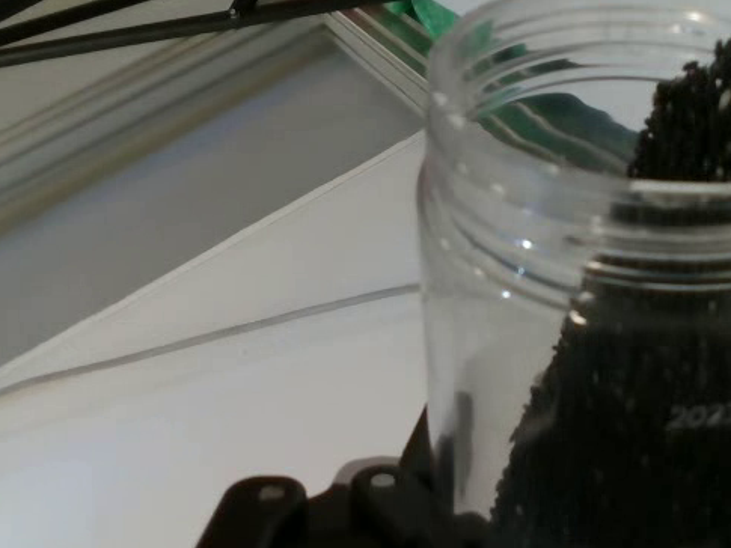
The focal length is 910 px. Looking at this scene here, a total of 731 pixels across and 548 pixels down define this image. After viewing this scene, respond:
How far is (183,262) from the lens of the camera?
3.056ft

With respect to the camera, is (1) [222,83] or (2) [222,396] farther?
(1) [222,83]

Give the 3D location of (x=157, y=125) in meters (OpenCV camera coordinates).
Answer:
(-0.252, -0.181, 1.125)

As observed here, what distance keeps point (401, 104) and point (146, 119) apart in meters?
0.33

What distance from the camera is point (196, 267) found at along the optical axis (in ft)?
2.99

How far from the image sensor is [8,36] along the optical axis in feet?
2.87

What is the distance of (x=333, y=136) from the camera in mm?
1009

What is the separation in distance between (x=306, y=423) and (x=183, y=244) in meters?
0.31

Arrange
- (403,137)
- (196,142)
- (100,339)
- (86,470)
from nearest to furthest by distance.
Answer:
(86,470) → (100,339) → (403,137) → (196,142)

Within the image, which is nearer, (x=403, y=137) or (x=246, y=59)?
(x=403, y=137)

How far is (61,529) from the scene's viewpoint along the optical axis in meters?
0.72

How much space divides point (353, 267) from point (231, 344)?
12.9cm

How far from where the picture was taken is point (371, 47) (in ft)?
3.32

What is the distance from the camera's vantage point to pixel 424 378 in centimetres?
71.3

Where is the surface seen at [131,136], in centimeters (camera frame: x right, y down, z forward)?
(-28.2, -16.7, 112.2)

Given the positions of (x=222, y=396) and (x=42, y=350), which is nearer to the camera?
(x=222, y=396)

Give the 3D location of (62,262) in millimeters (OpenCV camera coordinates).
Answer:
(-324, -12, 998)

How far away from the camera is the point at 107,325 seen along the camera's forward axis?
88.8cm

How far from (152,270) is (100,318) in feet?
0.24

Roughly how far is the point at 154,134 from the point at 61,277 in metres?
0.23

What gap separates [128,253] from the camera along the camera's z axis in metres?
0.97

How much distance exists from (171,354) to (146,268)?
0.14 metres

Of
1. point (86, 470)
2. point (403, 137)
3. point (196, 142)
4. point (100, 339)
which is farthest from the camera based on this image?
point (196, 142)
